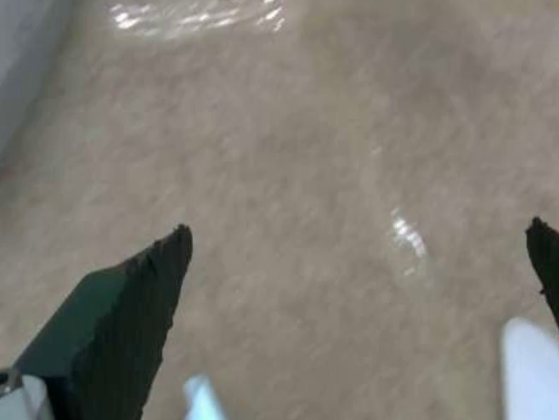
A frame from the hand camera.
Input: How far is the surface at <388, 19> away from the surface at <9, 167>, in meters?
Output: I get 0.423 m.
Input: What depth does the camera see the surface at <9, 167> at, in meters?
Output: Looks like 0.353 m.
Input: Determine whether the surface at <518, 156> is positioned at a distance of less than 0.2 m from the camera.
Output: No.
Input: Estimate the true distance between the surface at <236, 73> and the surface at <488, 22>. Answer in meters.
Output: About 0.382 m.
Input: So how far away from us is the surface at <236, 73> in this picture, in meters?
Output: Estimated at 0.439 m.
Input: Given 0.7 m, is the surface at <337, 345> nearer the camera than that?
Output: Yes.
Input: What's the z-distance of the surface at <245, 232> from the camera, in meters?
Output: About 0.365 m.
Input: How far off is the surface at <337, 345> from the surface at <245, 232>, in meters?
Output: 0.107 m
